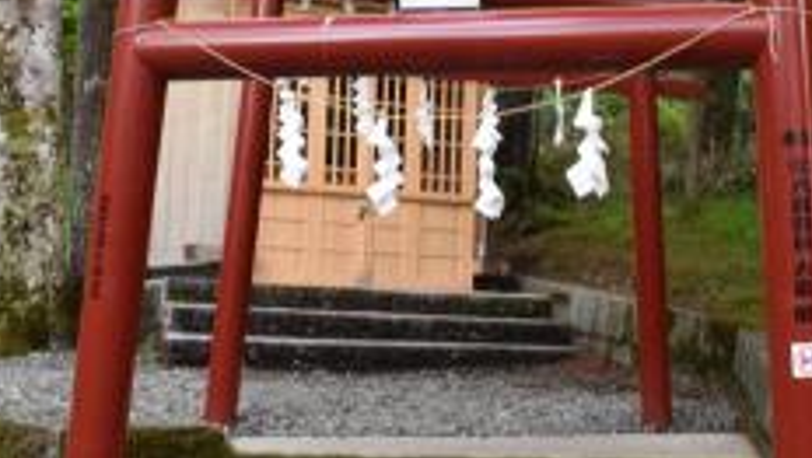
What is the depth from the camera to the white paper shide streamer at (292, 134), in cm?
437.7
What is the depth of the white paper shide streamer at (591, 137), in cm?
372.1
